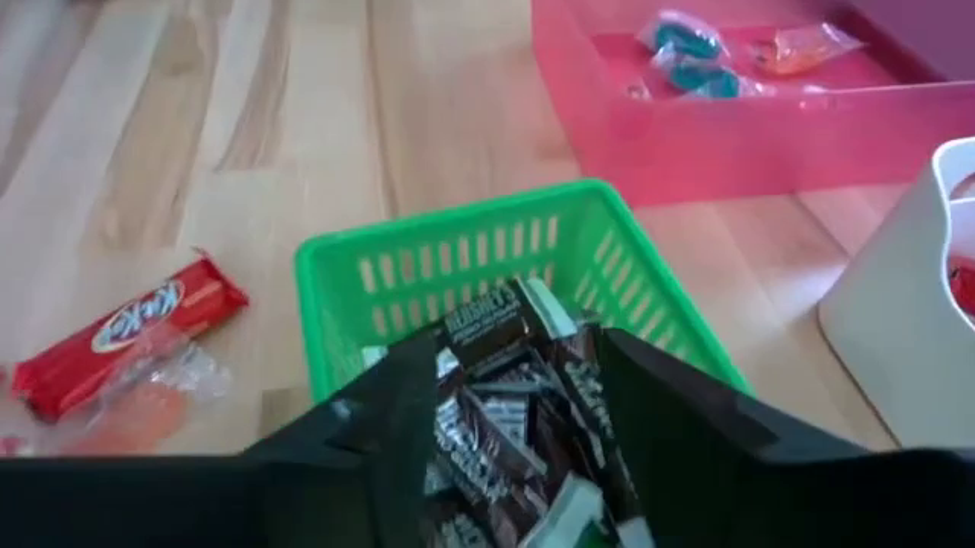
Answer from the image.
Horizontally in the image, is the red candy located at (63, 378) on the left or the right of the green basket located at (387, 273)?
left
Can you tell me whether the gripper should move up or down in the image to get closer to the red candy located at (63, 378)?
down
